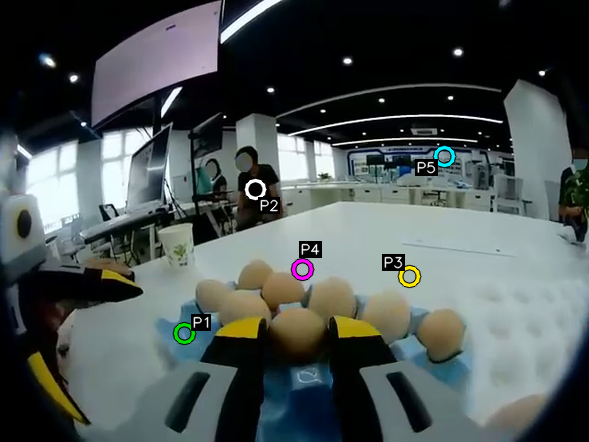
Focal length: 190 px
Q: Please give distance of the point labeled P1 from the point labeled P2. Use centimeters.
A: 192.9 centimetres.
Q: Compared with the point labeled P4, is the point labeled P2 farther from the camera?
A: Yes.
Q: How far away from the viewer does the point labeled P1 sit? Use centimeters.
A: 14.0 centimetres.
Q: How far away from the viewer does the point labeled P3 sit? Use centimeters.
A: 24.3 centimetres.
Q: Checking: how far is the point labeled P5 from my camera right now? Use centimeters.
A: 440.0 centimetres.
